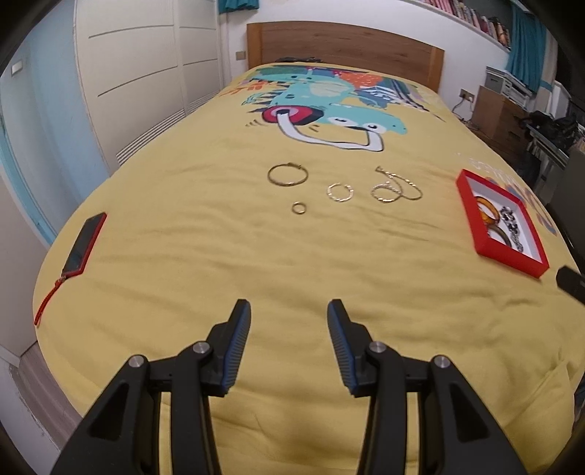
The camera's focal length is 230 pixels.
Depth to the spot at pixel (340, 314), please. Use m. ~0.103 metres.
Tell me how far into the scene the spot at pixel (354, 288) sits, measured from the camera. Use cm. ~24.3 centimetres.
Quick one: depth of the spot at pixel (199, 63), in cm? ~108.1 centimetres.
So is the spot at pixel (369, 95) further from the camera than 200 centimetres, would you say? No.
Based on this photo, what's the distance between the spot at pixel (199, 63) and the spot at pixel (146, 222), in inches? ~59.2 inches.
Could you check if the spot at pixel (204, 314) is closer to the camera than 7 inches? No.
